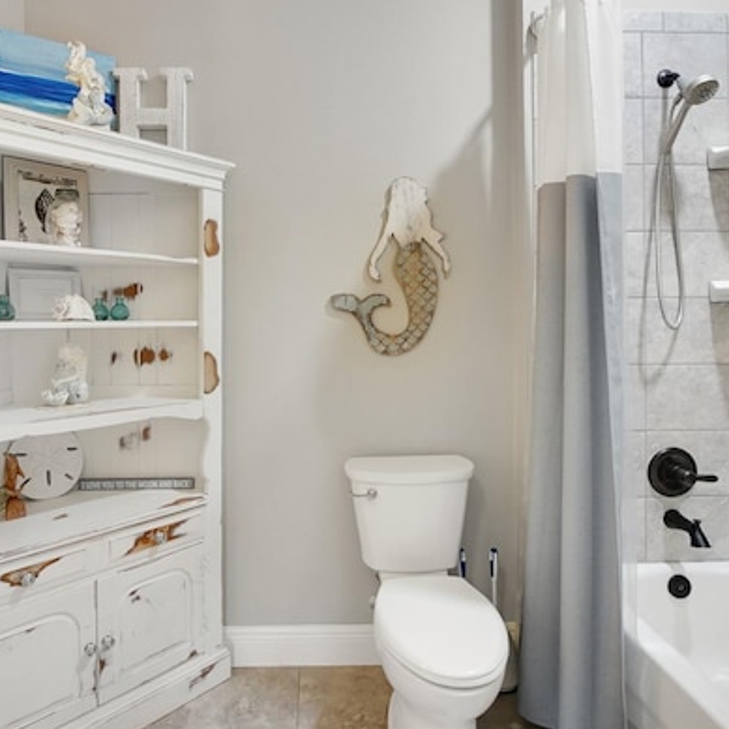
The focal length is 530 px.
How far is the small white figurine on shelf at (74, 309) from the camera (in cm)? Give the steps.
Edges: (53, 311), (94, 312)
Physical span ≈ 12.6 cm
Span in pixels = √((94 - 53)² + (312 - 311)²) = 41 px
Depth = focal length · physical span / span in pixels = 530 · 12.6 / 41 = 162.9 cm
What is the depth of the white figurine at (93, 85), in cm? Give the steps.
Edges: (83, 43), (85, 125)
Physical span ≈ 25.6 cm
Span in pixels = √((85 - 83)² + (125 - 43)²) = 82 px
Depth = focal length · physical span / span in pixels = 530 · 25.6 / 82 = 165.5 cm
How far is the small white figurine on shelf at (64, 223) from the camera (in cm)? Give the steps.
Edges: (65, 202), (65, 246)
Physical span ≈ 14.0 cm
Span in pixels = 246 - 202 = 44 px
Depth = focal length · physical span / span in pixels = 530 · 14.0 / 44 = 168.6 cm
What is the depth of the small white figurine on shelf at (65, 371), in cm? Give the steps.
Edges: (67, 344), (67, 405)
Physical span ≈ 19.9 cm
Span in pixels = 405 - 344 = 61 px
Depth = focal length · physical span / span in pixels = 530 · 19.9 / 61 = 172.9 cm
